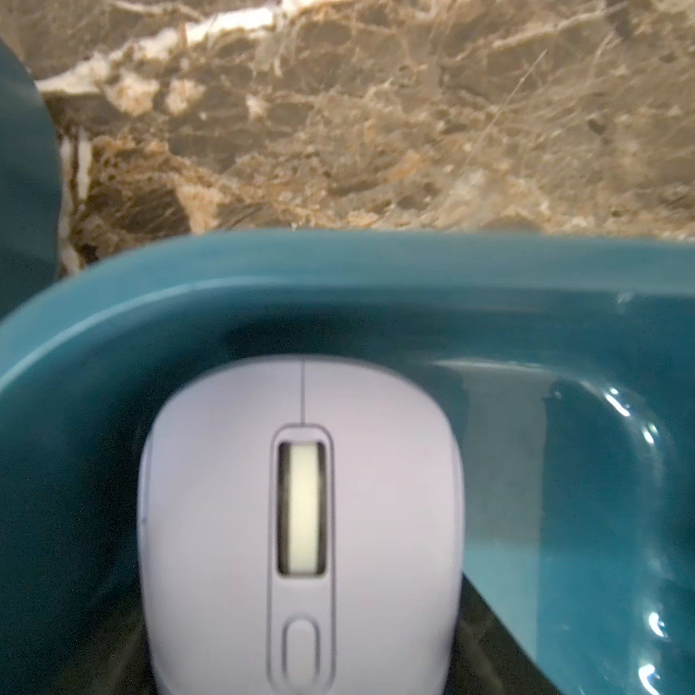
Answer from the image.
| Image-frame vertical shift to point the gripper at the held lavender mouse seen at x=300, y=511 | Up. |
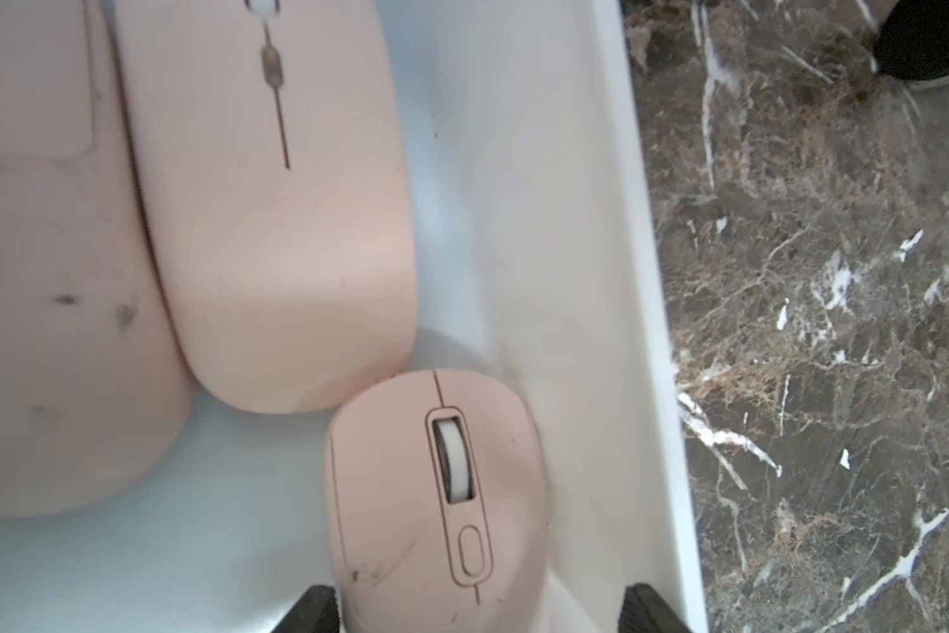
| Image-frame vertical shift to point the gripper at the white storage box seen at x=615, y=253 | Up. |
